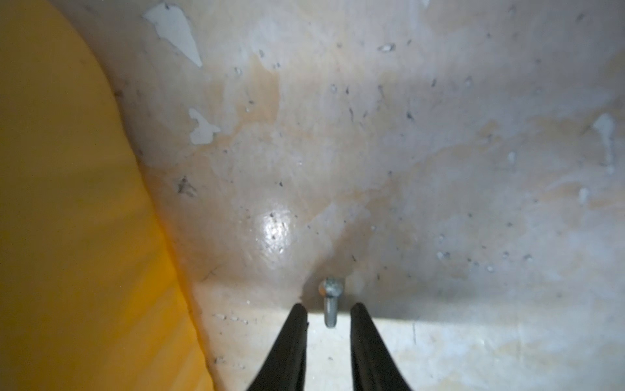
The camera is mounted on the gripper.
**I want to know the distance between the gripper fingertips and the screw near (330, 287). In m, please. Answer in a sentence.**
Measured at the fingertips, my distance to the screw near (330, 287) is 0.016 metres.

